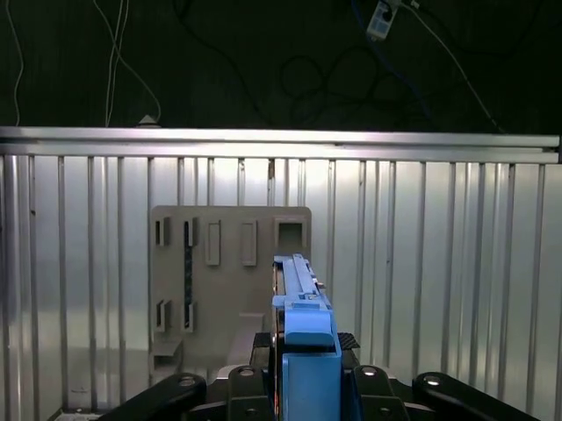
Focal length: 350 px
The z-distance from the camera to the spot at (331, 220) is 462 mm.
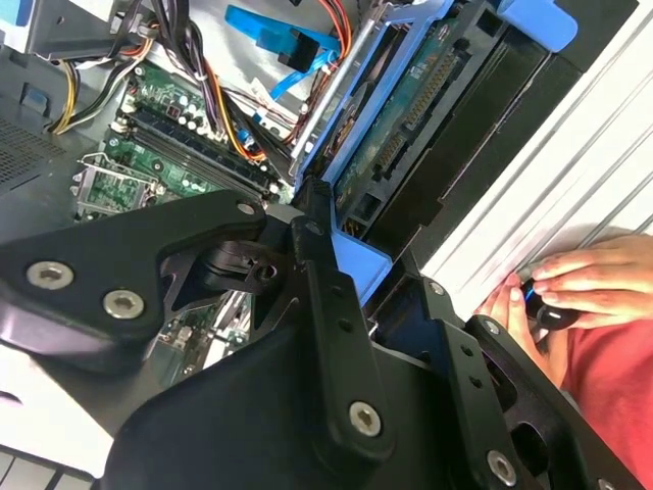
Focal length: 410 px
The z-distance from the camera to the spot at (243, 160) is 374 mm.
